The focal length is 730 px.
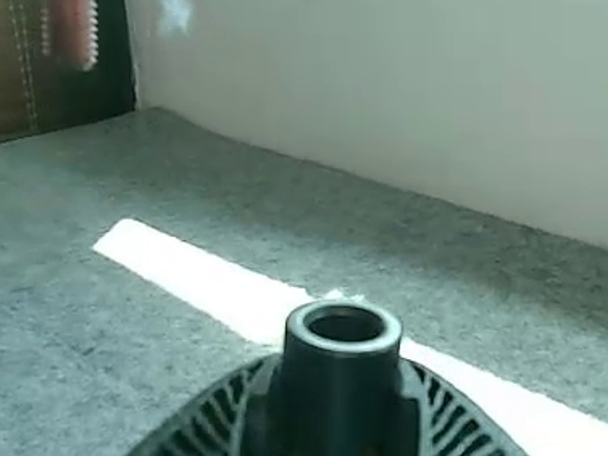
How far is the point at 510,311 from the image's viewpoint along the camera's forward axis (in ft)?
1.375

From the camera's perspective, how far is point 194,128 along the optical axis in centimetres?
74.3

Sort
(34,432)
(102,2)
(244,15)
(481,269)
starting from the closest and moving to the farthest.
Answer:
(34,432), (481,269), (244,15), (102,2)

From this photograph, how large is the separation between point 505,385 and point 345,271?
14.3 centimetres

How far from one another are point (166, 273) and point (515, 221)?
25.3cm

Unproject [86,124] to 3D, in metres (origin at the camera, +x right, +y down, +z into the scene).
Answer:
(-0.217, -0.104, 0.760)

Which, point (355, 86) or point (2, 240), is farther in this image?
point (355, 86)

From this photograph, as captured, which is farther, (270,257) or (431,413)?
(270,257)

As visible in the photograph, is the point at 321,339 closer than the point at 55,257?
Yes

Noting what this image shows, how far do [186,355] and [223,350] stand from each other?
1.9 cm

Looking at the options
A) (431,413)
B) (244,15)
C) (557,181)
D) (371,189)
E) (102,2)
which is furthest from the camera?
(102,2)

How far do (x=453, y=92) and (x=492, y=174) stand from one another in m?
0.068

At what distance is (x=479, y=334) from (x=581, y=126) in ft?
0.563

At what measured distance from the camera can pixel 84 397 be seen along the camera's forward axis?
0.362 m

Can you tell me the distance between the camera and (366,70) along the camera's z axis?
582 mm

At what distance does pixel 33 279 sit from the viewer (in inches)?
18.49

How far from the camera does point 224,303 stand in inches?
17.17

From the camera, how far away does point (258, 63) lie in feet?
2.174

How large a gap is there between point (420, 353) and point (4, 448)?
0.660 feet

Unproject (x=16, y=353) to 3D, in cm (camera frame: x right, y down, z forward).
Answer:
(-14.9, 6.6, 39.7)

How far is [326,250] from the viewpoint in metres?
0.496

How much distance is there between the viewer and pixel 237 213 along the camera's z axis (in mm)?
556

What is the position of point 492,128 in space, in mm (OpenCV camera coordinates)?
(137, -73, 519)
